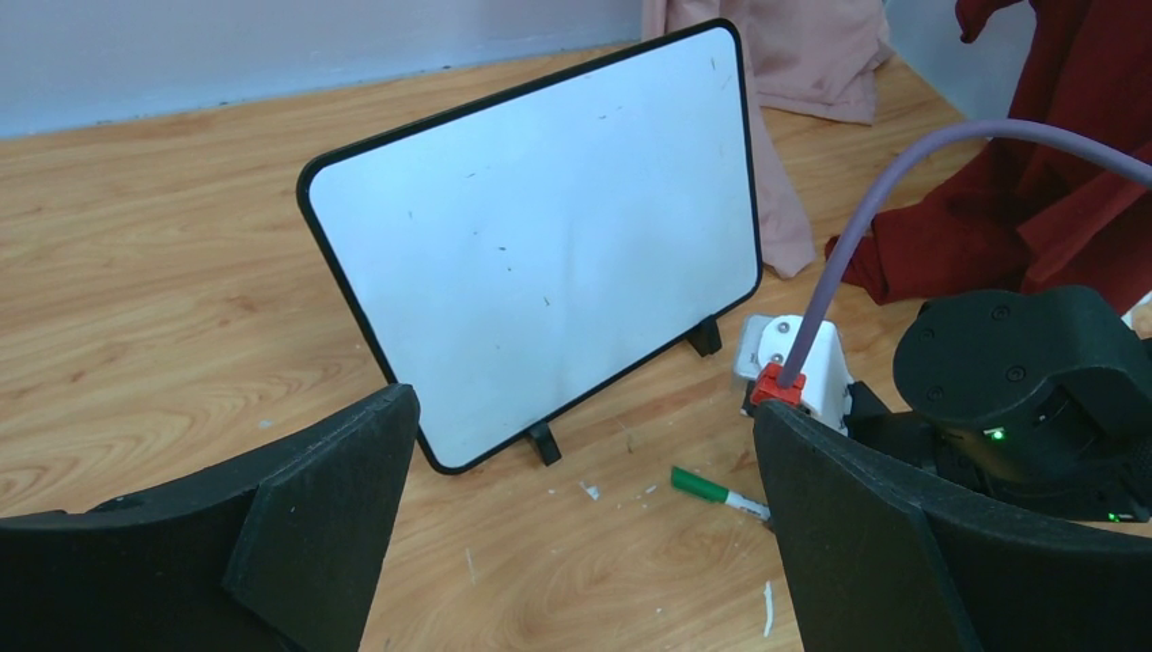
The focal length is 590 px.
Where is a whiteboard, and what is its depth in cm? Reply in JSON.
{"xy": [534, 224], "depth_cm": 35.2}
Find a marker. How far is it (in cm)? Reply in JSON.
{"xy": [689, 482], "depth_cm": 40.9}
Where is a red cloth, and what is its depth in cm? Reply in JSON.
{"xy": [1034, 223], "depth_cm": 39.7}
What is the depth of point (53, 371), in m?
0.41
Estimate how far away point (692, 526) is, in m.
0.40
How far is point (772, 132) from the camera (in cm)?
64.2
